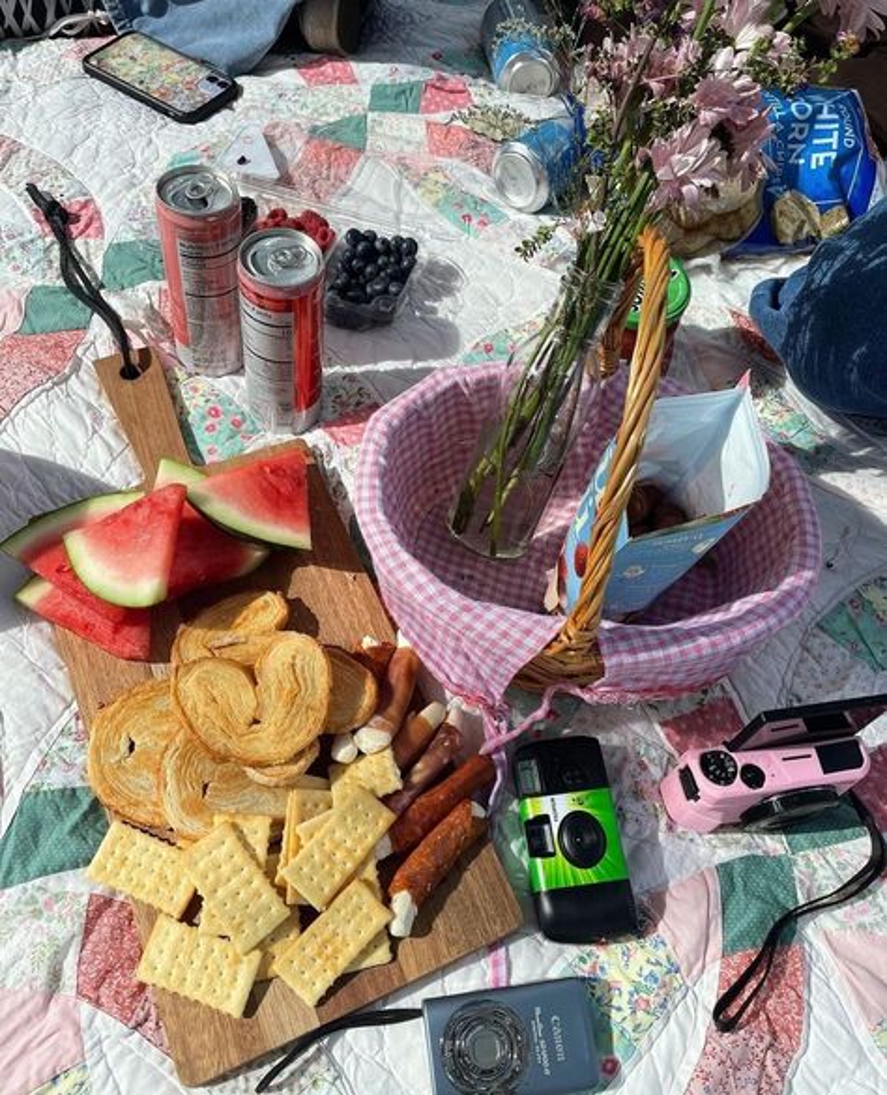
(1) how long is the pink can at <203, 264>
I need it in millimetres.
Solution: Estimated 133 mm.
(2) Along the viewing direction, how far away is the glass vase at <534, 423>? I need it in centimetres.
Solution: Roughly 79.6 cm from the viewpoint.
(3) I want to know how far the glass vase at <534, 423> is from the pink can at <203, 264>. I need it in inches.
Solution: Around 9.6 in, point to point.
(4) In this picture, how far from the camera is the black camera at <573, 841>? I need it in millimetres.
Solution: Roughly 775 mm from the viewpoint.
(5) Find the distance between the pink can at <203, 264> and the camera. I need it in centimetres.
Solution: Estimated at 87.0 cm.
